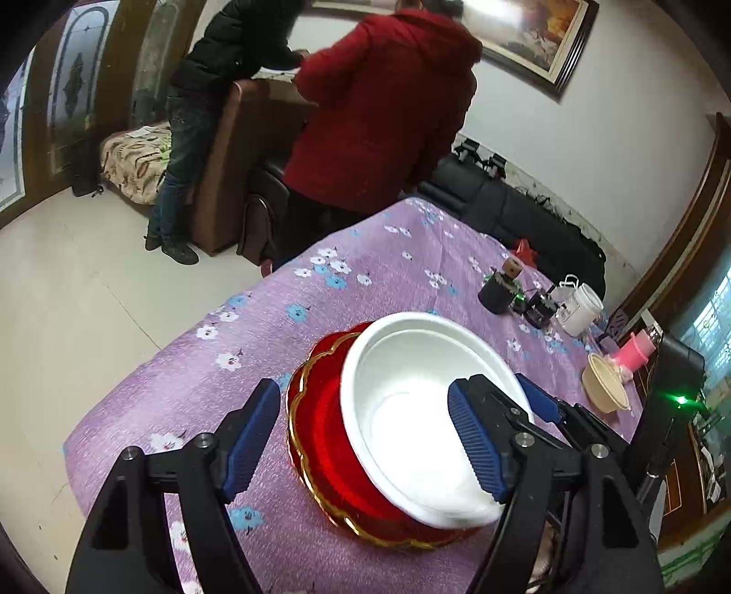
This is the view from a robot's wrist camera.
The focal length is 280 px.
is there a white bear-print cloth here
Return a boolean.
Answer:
False
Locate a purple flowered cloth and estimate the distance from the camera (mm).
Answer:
<256, 329>, 249 millimetres
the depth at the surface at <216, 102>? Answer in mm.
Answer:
Around 752 millimetres.
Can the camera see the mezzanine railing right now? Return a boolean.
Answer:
False
